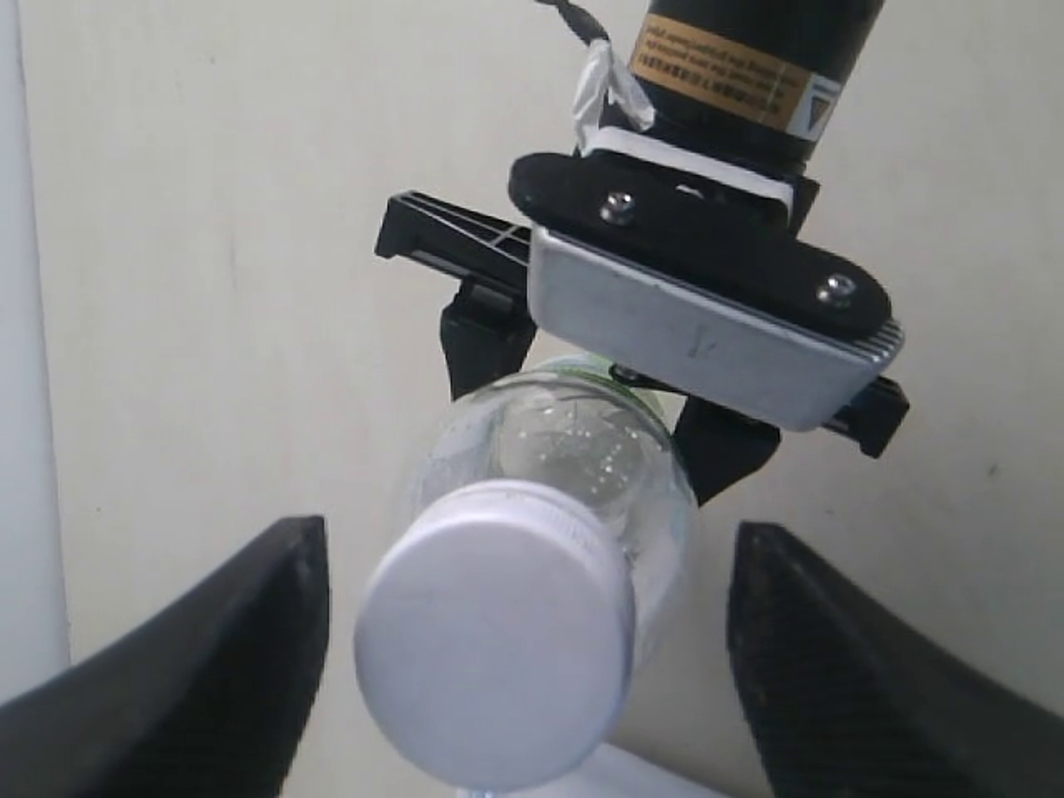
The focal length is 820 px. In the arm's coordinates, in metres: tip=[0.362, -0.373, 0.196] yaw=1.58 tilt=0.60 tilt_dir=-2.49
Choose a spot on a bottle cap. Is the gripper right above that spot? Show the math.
Bottle cap: pixel (496, 629)
Where the gripper would land: (540, 580)
Offset right in the picture ≈ -0.003 m
Offset up in the picture ≈ -0.005 m
Picture right, in the arm's axes = (cos(yaw), sin(yaw)) = (cos(1.58), sin(1.58)) = (-0.009, 1.000)
Picture up, in the arm's axes = (-sin(yaw), cos(yaw)) = (-1.000, -0.009)
Move = offset right × picture right + offset up × picture up = -0.003 × (-0.009, 1.000) + (-0.005) × (-1.000, -0.009) = (0.005, -0.003) m
Target = tip + move = (0.362, -0.373) + (0.005, -0.003) = (0.367, -0.376) m
Length of the move = √(0.005² + (-0.003)²) = 0.006 m
Lined up (within 0.02 m)? 0.006 < 0.02, so yes
